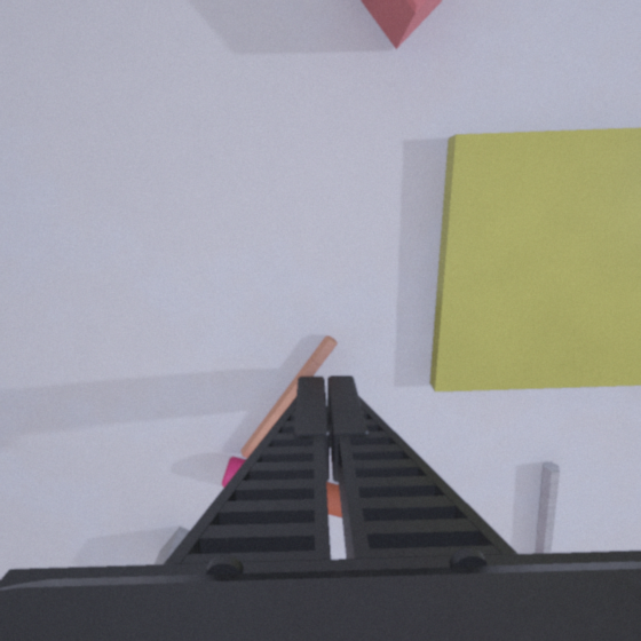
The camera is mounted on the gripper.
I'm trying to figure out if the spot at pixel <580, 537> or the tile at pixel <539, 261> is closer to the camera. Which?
the tile at pixel <539, 261>
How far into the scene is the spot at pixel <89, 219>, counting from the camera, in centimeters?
about 11.3 centimeters
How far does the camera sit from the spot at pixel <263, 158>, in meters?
about 0.107 meters
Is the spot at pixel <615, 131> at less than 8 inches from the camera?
yes
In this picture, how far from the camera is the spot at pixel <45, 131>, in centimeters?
about 10.4 centimeters
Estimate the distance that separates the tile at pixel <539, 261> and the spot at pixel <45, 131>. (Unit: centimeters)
about 15.6 centimeters
